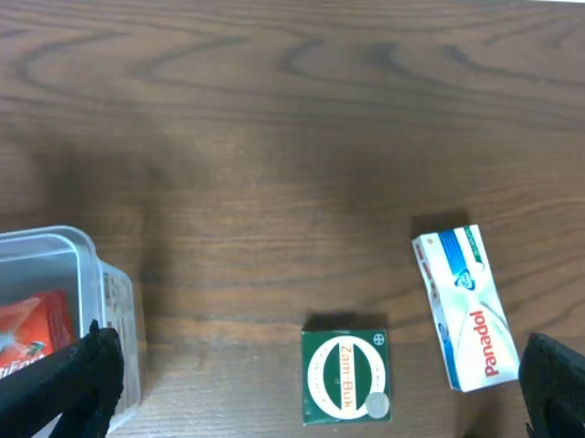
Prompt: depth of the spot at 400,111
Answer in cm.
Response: It's about 37.2 centimeters away.

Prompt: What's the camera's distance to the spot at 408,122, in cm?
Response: 36.9 centimeters, roughly.

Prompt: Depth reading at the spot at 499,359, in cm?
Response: I'd estimate 28.5 centimeters.

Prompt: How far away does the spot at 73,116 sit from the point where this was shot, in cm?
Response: Close to 36.2 centimeters.

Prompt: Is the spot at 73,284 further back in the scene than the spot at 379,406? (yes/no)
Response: yes

